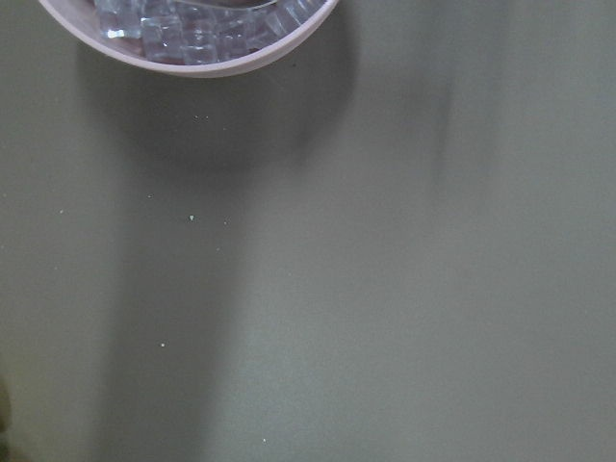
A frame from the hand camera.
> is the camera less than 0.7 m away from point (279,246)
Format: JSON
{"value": true}
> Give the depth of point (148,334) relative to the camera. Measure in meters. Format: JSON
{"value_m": 0.335}
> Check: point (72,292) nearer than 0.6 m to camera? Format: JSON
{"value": true}
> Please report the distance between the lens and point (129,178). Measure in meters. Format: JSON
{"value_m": 0.329}
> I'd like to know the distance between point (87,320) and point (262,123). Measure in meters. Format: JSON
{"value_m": 0.199}
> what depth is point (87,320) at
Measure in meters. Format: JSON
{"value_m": 0.336}
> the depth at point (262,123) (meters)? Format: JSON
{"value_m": 0.324}
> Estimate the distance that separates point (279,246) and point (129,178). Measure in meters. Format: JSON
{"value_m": 0.122}
